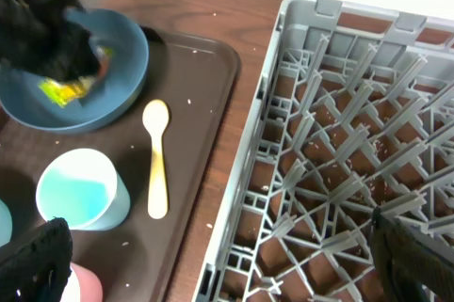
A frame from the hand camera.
The sideways correction needed to align the end effector with the light blue cup at pixel (82, 195) is 14.3 cm to the left.
The sideways correction needed to align the end effector with the blue bowl at pixel (114, 37) is 15.2 cm to the left.
Moving straight along its axis, the tool tip reaches the level of the light blue cup at pixel (82, 195) after 19.6 cm.
Looking through the wrist camera, the vertical separation between the gripper's forward line and the blue bowl at pixel (114, 37) is 1.0 cm up.
The axial distance from the jaws to the blue bowl at pixel (114, 37) is 39.9 cm.
